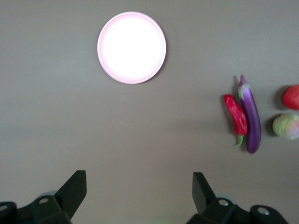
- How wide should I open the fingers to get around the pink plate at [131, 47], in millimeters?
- Approx. 201 mm.
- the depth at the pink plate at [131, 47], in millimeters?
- Approx. 532 mm.
